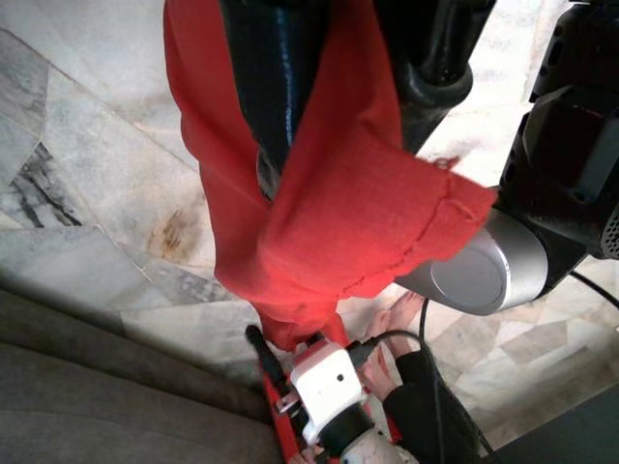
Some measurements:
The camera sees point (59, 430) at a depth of 73 centimeters.
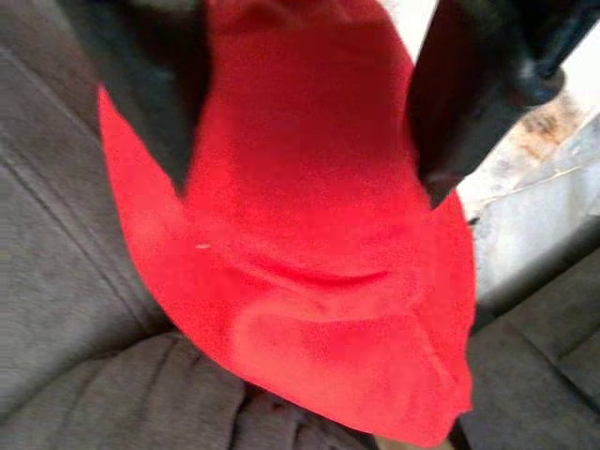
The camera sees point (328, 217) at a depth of 7 centimeters.
